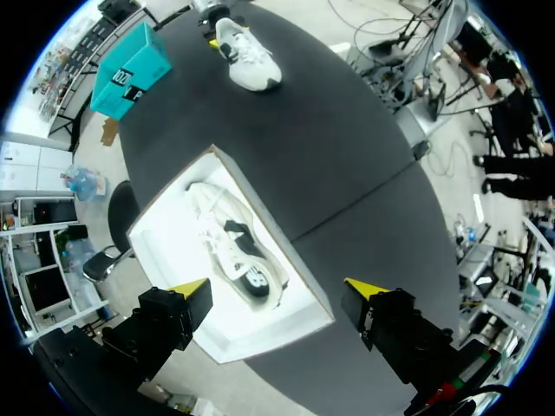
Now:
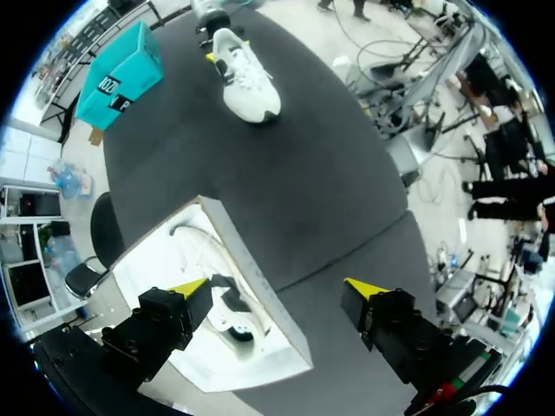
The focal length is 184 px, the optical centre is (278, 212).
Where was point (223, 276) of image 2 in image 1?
[236, 223]
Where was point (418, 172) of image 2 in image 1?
[427, 146]
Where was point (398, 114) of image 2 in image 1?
[401, 89]
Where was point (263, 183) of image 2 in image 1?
[271, 139]
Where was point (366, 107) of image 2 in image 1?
[369, 84]
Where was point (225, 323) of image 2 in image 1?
[239, 269]
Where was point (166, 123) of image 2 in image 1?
[180, 102]
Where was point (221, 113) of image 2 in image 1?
[228, 88]
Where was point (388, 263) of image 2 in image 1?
[402, 212]
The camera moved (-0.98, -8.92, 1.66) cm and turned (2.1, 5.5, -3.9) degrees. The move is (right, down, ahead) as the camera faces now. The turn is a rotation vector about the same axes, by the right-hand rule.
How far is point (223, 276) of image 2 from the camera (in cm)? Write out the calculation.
Same point in image 1: (236, 223)
Lens distortion: too large to triangulate
Estimated depth ≈ 30.5 cm
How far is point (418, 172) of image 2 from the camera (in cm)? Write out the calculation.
Same point in image 1: (427, 146)
Lens distortion: too large to triangulate
Estimated depth ≈ 111.4 cm
